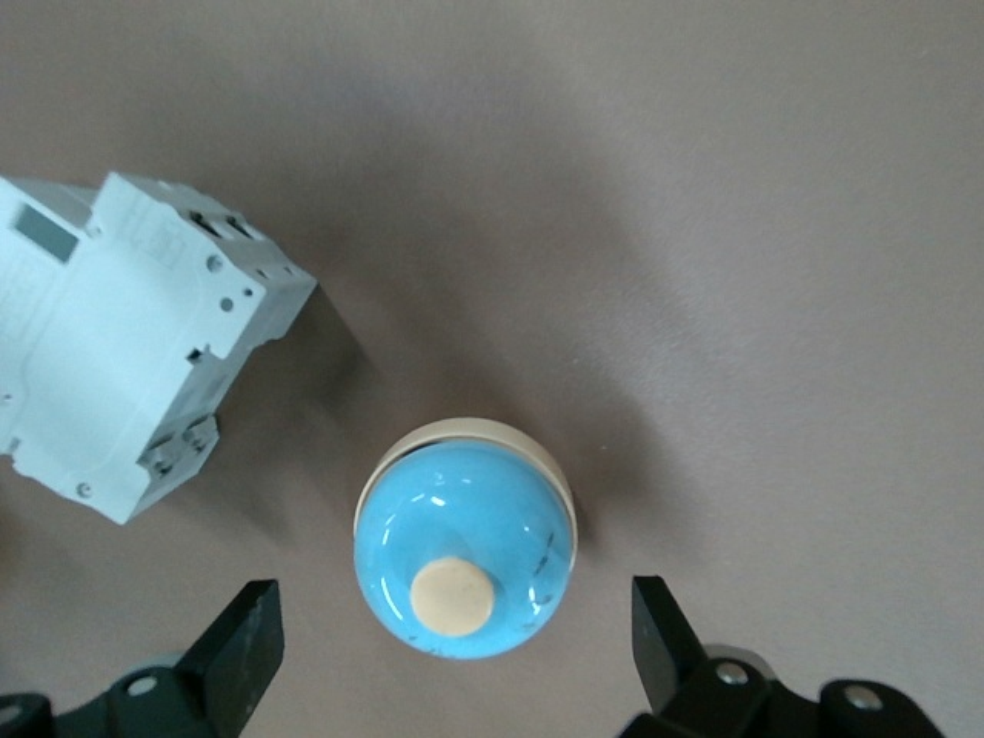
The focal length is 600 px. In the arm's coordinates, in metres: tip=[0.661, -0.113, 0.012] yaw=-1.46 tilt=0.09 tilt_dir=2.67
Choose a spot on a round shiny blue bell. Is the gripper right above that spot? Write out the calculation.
Round shiny blue bell: pixel (463, 558)
Spot straight below the gripper: (456, 587)
Offset right in the picture ≈ 0.004 m
Offset up in the picture ≈ 0.019 m
Picture right, in the arm's axes = (cos(yaw), sin(yaw)) = (cos(-1.46), sin(-1.46)) = (0.111, -0.994)
Picture up, in the arm's axes = (-sin(yaw), cos(yaw)) = (0.994, 0.111)
Move = offset right · picture right + offset up · picture up = 0.004 · (0.111, -0.994) + 0.019 · (0.994, 0.111) = (0.019, -0.002) m
Target = tip + move = (0.661, -0.113) + (0.019, -0.002) = (0.680, -0.115) m
Distance to move = √(0.019² + (-0.002)²) = 0.019 m
Lined up (within 0.02 m)? 0.019 < 0.02, so yes
